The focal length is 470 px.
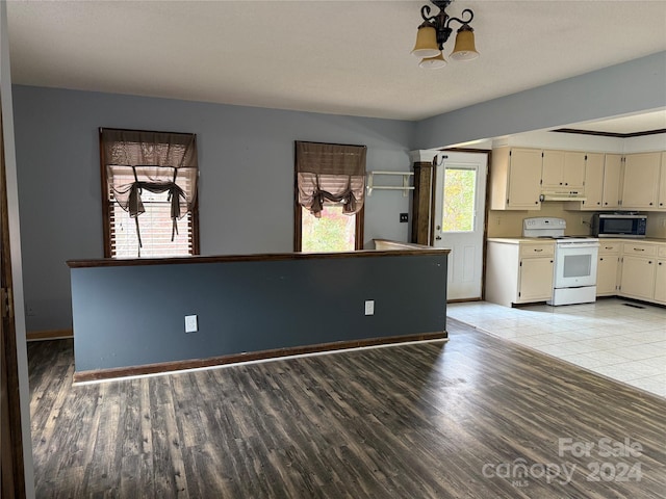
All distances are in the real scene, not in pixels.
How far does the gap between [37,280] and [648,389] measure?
5.41m

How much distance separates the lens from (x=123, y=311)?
3.60 meters

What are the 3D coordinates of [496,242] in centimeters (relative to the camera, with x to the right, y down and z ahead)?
(229, -9, 655)

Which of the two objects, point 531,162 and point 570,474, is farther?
point 531,162

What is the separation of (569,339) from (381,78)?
3237 millimetres

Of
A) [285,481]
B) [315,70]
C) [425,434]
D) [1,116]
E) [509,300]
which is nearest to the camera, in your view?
[1,116]

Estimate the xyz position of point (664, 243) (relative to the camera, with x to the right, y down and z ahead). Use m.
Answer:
(4.41, -0.08, 6.25)

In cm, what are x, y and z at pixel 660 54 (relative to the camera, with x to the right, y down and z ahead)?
(224, -134, 322)

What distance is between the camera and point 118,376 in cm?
363

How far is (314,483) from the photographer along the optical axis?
2330 mm

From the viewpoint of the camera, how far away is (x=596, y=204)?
7.00m

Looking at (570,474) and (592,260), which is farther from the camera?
(592,260)

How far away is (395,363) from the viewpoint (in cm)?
407

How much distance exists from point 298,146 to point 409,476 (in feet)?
12.9

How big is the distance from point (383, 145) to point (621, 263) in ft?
13.1

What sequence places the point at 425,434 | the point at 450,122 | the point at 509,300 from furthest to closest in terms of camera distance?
the point at 509,300 > the point at 450,122 > the point at 425,434

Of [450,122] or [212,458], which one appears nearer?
[212,458]

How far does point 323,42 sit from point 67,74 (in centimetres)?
237

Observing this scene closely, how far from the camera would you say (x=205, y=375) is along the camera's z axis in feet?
12.2

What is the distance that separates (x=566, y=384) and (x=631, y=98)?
2190 millimetres

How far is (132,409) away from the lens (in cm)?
313

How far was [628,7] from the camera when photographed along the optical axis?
98.7 inches

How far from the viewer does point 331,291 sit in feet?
14.1
